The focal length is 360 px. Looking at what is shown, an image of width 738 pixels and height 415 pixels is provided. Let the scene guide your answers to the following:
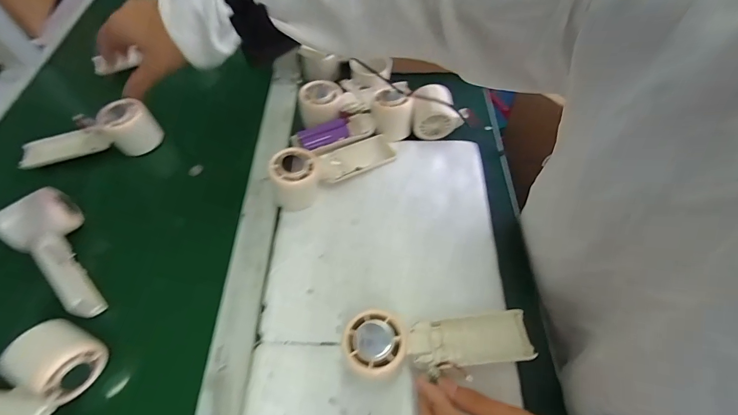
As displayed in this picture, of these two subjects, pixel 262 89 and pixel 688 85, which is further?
pixel 262 89

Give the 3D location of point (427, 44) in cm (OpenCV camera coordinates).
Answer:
(5.8, -16.1, 35.4)

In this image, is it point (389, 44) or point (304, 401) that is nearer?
point (304, 401)

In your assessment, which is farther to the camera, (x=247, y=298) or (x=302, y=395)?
(x=247, y=298)

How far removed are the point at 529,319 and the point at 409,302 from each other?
0.132 m

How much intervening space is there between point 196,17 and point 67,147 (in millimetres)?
309

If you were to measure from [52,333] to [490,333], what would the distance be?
15.74 inches

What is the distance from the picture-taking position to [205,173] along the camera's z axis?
0.577 metres

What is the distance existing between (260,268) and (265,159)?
0.528ft

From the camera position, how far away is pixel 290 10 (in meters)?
0.337

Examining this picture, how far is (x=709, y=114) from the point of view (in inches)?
7.06

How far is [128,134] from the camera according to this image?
0.473 meters

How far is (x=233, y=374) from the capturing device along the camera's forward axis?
34.8 cm

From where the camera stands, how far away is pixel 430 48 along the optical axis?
1.172 feet

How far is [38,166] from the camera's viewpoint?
1.546 ft

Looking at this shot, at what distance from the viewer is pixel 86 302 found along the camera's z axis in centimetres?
37.5

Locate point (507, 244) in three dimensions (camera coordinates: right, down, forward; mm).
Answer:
(161, 43, 416)

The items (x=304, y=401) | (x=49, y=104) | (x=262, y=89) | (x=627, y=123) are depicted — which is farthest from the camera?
(x=49, y=104)

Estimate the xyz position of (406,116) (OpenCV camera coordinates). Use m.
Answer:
(0.049, -0.120, 0.472)

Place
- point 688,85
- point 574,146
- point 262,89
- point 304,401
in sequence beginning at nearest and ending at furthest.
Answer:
point 688,85 → point 574,146 → point 304,401 → point 262,89

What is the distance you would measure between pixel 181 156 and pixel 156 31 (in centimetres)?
23.9

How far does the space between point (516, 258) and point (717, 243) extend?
0.705ft

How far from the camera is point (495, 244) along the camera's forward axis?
1.343 ft
